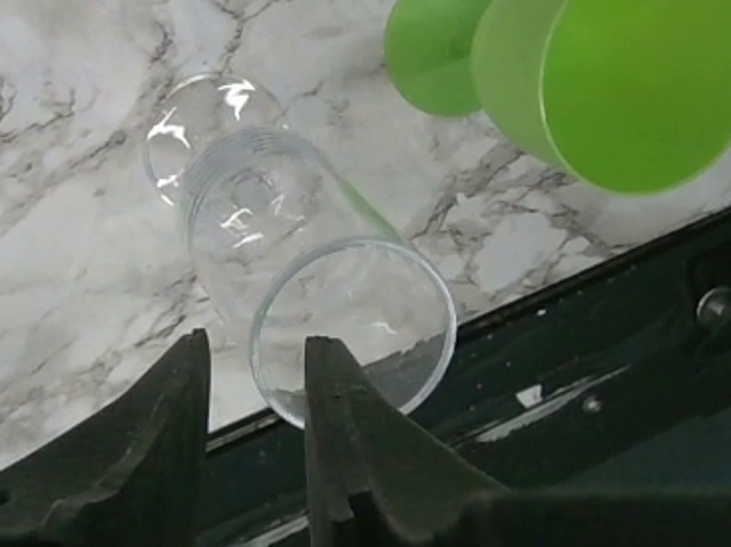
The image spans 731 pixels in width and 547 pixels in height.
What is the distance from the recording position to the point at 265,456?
1.486 ft

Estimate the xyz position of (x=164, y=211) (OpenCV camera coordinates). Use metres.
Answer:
(-0.103, -0.031, 0.390)

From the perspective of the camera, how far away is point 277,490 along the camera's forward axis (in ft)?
1.517

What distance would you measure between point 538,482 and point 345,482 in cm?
46.1

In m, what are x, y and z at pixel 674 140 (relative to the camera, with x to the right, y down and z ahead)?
(0.110, -0.048, 0.287)

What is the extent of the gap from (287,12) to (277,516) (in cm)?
28.8

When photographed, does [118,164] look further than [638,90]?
Yes

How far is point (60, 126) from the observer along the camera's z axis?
1.187ft

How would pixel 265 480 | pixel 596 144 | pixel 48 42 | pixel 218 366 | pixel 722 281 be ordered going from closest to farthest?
pixel 596 144
pixel 48 42
pixel 218 366
pixel 265 480
pixel 722 281

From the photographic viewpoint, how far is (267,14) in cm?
37.4

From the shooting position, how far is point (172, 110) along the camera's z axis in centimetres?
37.5

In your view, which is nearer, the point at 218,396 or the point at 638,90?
the point at 638,90

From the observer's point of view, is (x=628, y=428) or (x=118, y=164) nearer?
(x=118, y=164)

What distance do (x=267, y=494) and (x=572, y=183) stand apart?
25.3 centimetres

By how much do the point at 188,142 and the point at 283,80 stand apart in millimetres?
57

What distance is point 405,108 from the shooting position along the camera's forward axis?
411 millimetres

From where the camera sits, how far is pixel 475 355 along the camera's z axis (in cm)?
47.4

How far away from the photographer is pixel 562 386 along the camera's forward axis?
0.499 metres

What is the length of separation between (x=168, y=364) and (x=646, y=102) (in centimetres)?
24.1

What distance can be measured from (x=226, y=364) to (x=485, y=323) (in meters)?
0.154

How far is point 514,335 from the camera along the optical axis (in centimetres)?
47.8

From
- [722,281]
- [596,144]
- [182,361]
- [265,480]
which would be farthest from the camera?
[722,281]

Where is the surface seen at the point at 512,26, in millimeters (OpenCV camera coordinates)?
(50, -85, 273)
